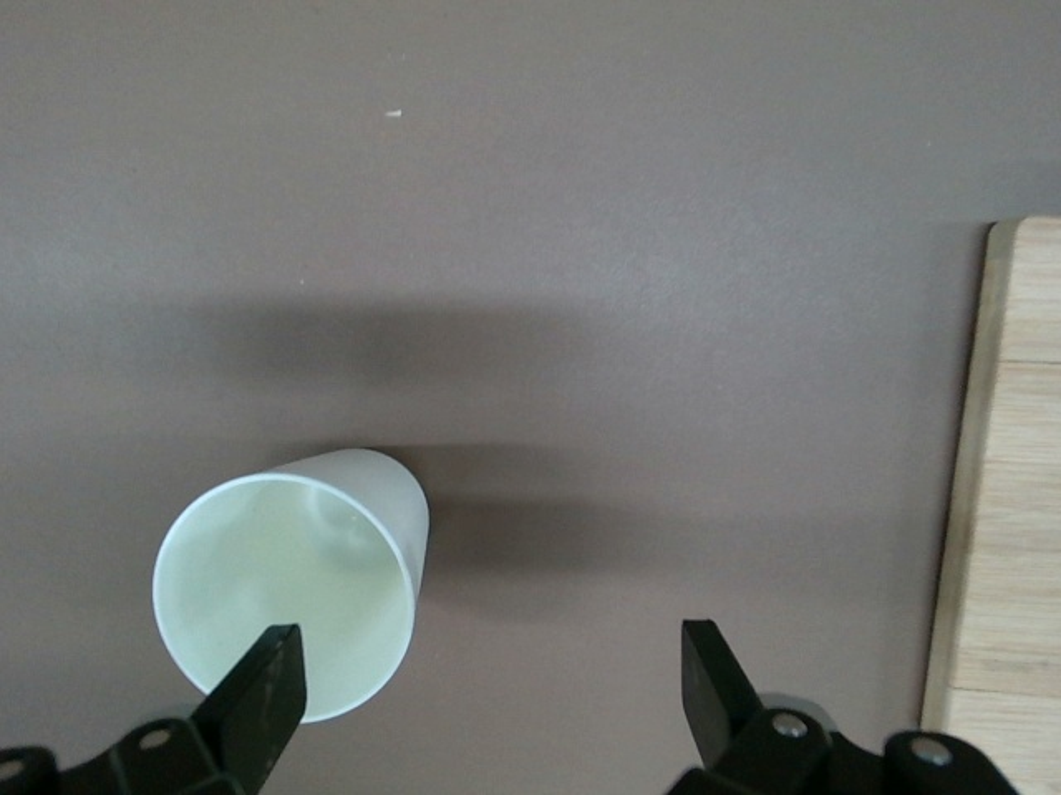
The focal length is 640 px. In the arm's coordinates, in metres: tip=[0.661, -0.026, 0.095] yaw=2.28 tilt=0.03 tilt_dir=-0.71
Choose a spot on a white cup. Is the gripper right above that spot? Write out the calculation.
White cup: at (310, 542)
Where the gripper would land: (513, 519)
Gap right in the picture ~ -0.081 m
Gap up in the picture ~ -0.007 m
Picture right, in the arm's axes = (cos(yaw), sin(yaw)) = (cos(2.28), sin(2.28)) = (-0.651, 0.759)
Picture up, in the arm's axes = (-sin(yaw), cos(yaw)) = (-0.759, -0.651)
Move = gap right * picture right + gap up * picture up = -0.081 * (-0.651, 0.759) + (-0.007) * (-0.759, -0.651) = (0.058, -0.057) m
Target = tip + move = (0.661, -0.026) + (0.058, -0.057) = (0.719, -0.083) m
Distance to move = sqrt(0.058**2 + (-0.057)**2) = 0.081 m
Lined up (within 0.02 m)? 0.081 >= 0.02, so no
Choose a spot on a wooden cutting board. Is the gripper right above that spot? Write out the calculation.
Wooden cutting board: at (992, 691)
Where the gripper would land: (513, 519)
Gap right in the picture ~ 0.187 m
Gap up in the picture ~ -0.068 m
Picture right, in the arm's axes = (cos(yaw), sin(yaw)) = (cos(2.28), sin(2.28)) = (-0.651, 0.759)
Picture up, in the arm's axes = (-sin(yaw), cos(yaw)) = (-0.759, -0.651)
Move = gap right * picture right + gap up * picture up = 0.187 * (-0.651, 0.759) + (-0.068) * (-0.759, -0.651) = (-0.070, 0.186) m
Target = tip + move = (0.661, -0.026) + (-0.070, 0.186) = (0.591, 0.160) m
Distance to move = sqrt((-0.070)**2 + 0.186**2) = 0.199 m
Lined up (within 0.02 m)? 0.199 >= 0.02, so no
